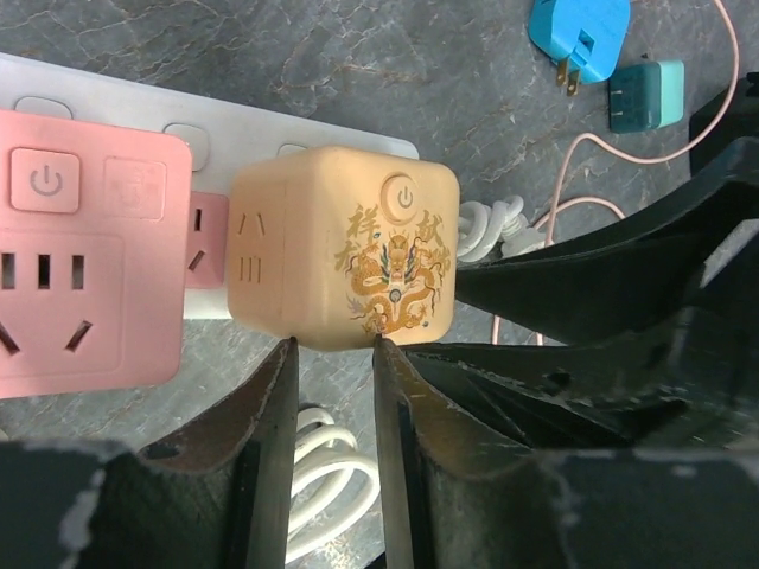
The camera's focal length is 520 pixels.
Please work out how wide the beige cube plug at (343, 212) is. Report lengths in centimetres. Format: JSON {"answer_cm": 7.2}
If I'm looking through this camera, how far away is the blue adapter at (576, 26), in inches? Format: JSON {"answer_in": 11.2}
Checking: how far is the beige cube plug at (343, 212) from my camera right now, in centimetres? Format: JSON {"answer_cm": 13.7}
